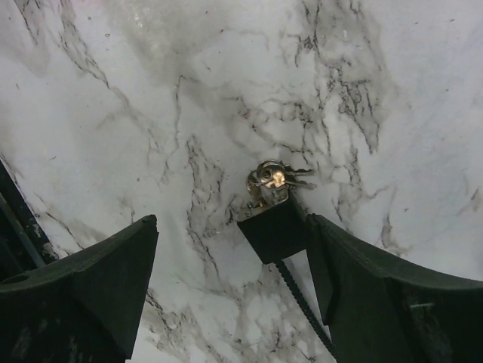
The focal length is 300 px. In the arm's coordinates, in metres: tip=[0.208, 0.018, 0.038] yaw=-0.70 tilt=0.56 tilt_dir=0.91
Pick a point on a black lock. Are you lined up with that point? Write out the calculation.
Black lock: at (273, 227)
Where the gripper would land: (235, 202)
Gap right in the image ≈ 0.021 m
Gap up in the image ≈ -0.007 m
Image right, in the arm's axes = (cos(yaw), sin(yaw)) = (cos(-0.70), sin(-0.70)) = (0.765, -0.644)
Image up, in the arm's axes = (-sin(yaw), cos(yaw)) = (0.644, 0.765)
Move = gap right * image right + gap up * image up = 0.021 * (0.765, -0.644) + (-0.007) * (0.644, 0.765) = (0.012, -0.019) m
New position = tip + move = (0.208, 0.018) + (0.012, -0.019) = (0.220, -0.001) m
Length of the move = sqrt(0.012^2 + (-0.019)^2) = 0.022 m
Lined up (within 0.02 m)? 0.022 >= 0.02, so no
